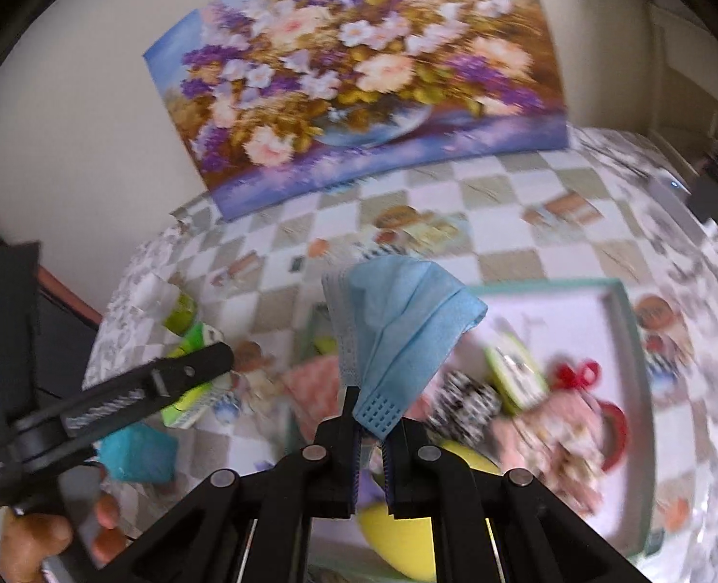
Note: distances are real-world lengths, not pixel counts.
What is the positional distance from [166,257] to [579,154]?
31.75 inches

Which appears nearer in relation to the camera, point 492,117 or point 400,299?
point 400,299

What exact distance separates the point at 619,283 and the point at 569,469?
16.3 centimetres

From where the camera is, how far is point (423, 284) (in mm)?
121

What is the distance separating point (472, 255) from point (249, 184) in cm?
37.4

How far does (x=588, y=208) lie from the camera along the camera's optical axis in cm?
26.2

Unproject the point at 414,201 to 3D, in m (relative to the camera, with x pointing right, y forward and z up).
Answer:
(0.069, 0.358, 0.114)

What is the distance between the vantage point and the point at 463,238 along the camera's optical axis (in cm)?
30.1

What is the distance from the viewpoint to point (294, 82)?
0.34 meters

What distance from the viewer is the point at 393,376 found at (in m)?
0.10

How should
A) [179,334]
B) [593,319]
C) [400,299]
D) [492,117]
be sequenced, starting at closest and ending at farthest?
[400,299]
[593,319]
[492,117]
[179,334]

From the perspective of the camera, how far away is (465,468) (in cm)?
6.4

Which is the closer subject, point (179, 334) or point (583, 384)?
point (583, 384)

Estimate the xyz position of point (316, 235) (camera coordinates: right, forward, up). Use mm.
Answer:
(-56, 390, 75)

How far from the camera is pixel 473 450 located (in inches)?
6.05

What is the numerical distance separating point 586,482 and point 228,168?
0.58 metres

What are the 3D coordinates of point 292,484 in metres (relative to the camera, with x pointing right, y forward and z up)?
(-0.016, 0.059, -0.046)

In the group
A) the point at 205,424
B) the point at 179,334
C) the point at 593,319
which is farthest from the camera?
the point at 179,334

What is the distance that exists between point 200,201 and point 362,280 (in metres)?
0.57

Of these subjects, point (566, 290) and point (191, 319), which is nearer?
point (566, 290)

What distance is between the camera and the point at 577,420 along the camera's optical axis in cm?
13.3

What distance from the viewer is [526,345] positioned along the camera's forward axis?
0.22 m

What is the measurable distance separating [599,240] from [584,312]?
0.10 meters
